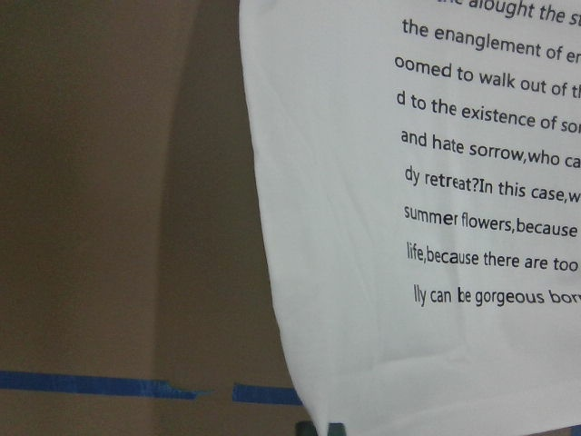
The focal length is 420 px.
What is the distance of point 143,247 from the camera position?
23.2 centimetres

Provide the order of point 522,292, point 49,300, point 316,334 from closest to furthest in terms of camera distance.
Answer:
1. point 316,334
2. point 49,300
3. point 522,292

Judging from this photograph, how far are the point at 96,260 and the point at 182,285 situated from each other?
0.05 m

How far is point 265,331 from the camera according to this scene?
0.807ft

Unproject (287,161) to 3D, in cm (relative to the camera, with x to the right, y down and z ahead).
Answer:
(-0.2, -3.1, 21.9)

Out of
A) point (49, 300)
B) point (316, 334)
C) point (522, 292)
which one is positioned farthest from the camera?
point (522, 292)

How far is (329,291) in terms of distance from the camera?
206 millimetres

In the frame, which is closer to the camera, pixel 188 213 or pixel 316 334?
pixel 316 334

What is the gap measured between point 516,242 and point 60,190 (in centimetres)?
25.8

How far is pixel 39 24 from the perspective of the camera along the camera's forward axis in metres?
0.22

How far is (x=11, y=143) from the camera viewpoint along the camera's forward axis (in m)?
0.22

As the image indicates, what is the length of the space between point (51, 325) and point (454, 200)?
0.767ft

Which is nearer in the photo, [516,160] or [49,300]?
[49,300]

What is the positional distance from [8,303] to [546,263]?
30.5 centimetres

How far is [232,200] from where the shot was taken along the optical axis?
0.778ft

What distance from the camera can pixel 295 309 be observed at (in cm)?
19.7

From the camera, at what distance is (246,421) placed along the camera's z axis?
0.25 metres

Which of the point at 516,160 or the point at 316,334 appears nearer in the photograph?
the point at 316,334

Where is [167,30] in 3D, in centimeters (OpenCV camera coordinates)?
(-6.7, -10.4, 23.0)

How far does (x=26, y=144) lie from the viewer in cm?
22.2

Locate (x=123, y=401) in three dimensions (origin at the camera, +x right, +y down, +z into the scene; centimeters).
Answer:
(-9.4, 10.1, 23.5)

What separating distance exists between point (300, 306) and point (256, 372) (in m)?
0.07

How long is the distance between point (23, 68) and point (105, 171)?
67mm
